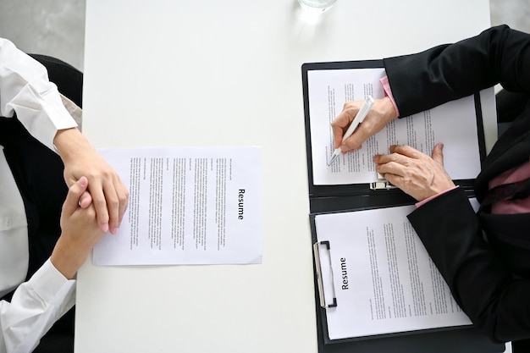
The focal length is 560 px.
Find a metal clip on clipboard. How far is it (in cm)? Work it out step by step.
Position in the image: (324, 274)
Edges: (320, 241), (328, 306)
Apparent span = sqrt((328 - 320)**2 + (306 - 241)**2) = 65 px
True span ~ 11.3 cm
Distance = focal length * true span / apparent span = 560 * 11.3 / 65 = 97.4 cm
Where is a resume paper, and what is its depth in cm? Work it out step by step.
Position in the image: (186, 206)
Edges: (95, 247), (261, 195)
Apparent span = sqrt((261 - 95)**2 + (247 - 195)**2) = 174 px
True span ~ 30.1 cm
Distance = focal length * true span / apparent span = 560 * 30.1 / 174 = 96.9 cm
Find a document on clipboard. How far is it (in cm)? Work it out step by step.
Position in the image: (378, 276)
Edges: (311, 218), (441, 328)
Apparent span = sqrt((441 - 311)**2 + (328 - 218)**2) = 170 px
True span ~ 29.4 cm
Distance = focal length * true span / apparent span = 560 * 29.4 / 170 = 96.8 cm
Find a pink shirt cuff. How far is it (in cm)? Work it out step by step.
Position in the image: (433, 197)
Edges: (416, 205), (457, 186)
Apparent span = sqrt((457 - 416)**2 + (205 - 186)**2) = 45 px
True span ~ 7.8 cm
Distance = focal length * true span / apparent span = 560 * 7.8 / 45 = 97.1 cm
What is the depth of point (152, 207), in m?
0.973
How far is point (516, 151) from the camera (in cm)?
93.8
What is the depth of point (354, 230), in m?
0.979
